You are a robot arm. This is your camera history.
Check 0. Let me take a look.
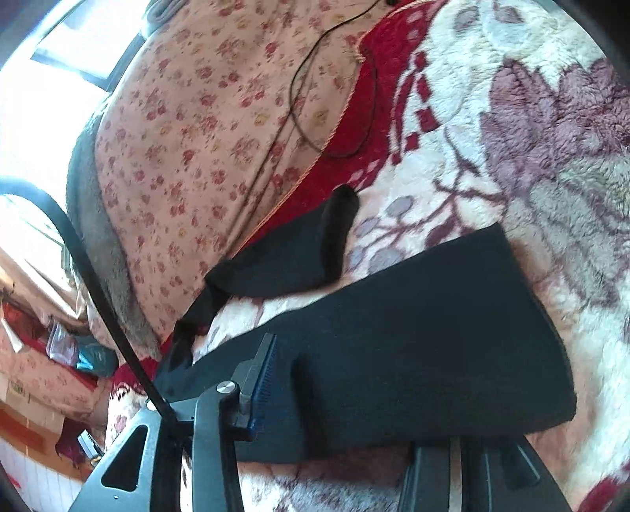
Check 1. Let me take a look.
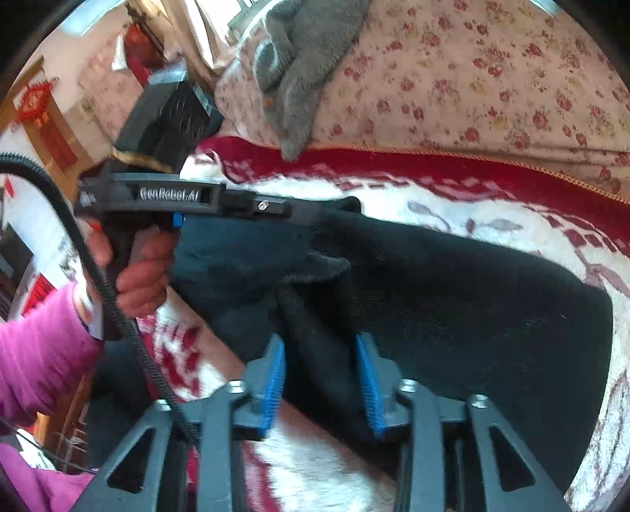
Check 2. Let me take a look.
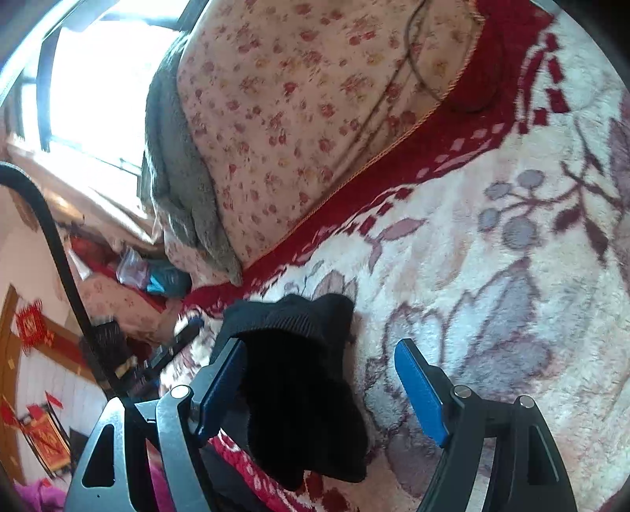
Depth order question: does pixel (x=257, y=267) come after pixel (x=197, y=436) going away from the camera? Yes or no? Yes.
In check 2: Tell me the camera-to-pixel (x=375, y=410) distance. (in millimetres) 151
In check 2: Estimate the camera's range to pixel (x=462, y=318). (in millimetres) 134
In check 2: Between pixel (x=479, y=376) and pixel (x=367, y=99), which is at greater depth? pixel (x=367, y=99)
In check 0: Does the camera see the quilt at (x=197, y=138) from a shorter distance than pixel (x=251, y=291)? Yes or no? No.
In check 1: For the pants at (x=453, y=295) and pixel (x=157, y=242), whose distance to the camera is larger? pixel (x=157, y=242)
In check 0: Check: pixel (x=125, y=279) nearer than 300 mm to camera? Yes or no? No.
